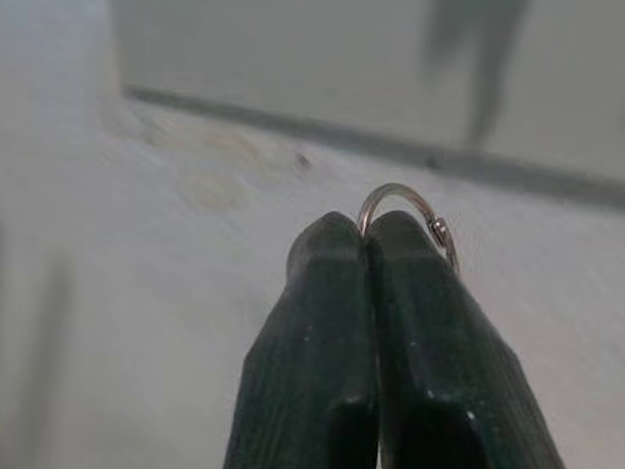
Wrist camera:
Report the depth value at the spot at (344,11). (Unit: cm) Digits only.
15.6
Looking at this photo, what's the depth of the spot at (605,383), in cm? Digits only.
18.6
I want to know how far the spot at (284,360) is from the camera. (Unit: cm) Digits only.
6.1
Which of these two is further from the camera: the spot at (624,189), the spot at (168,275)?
spot at (168,275)
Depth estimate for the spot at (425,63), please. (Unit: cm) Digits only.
15.3
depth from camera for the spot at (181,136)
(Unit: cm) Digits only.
21.9
